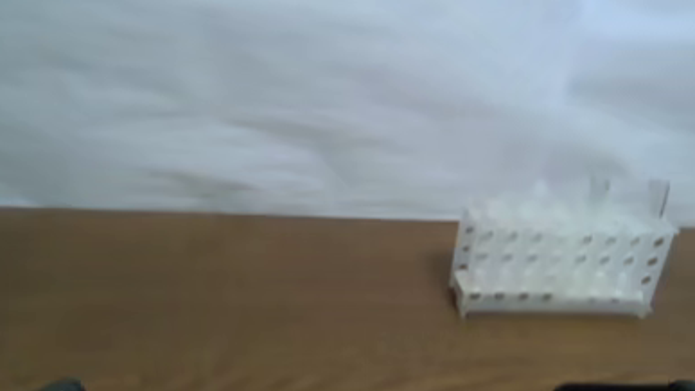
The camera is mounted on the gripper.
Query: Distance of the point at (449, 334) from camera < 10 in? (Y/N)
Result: N.
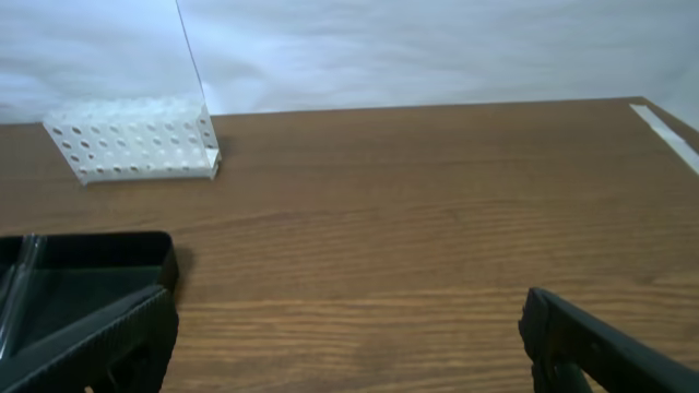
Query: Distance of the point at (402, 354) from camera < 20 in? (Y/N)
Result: Y.
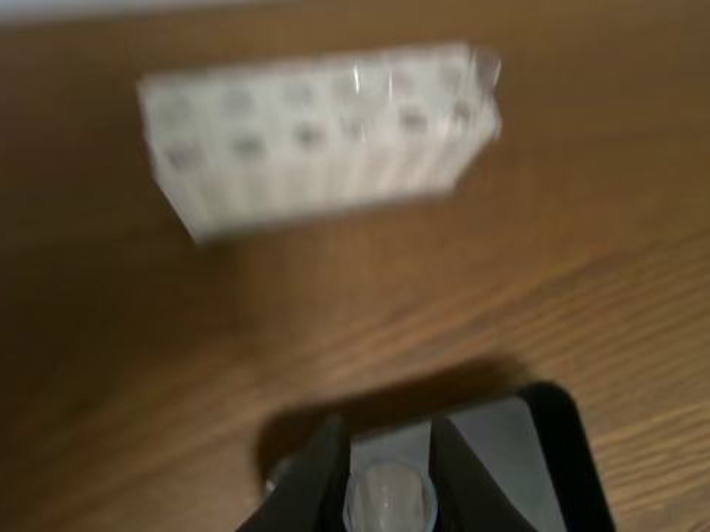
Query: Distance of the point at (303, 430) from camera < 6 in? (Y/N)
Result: N.
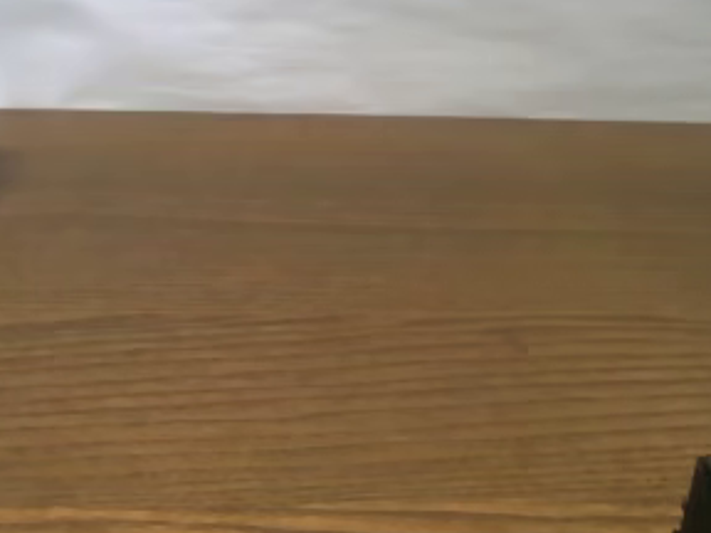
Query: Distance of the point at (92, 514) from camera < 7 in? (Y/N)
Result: N.
